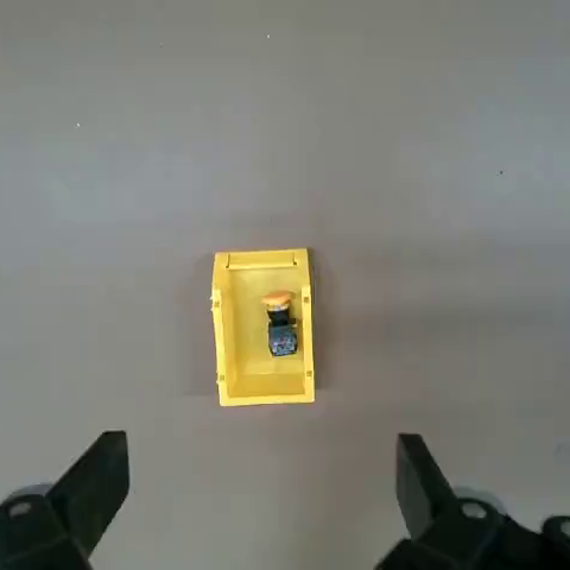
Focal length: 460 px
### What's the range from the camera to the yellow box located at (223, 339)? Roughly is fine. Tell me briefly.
Around 55 cm.

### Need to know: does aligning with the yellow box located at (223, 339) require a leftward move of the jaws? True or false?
True.

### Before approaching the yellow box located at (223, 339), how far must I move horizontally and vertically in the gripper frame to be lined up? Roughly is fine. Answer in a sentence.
Move the gripper 8 cm left and 5 cm down.

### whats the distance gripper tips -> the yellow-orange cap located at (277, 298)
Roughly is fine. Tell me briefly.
Estimated at 43 cm.

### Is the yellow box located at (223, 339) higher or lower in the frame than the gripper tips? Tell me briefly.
The yellow box located at (223, 339) is higher in the frame.

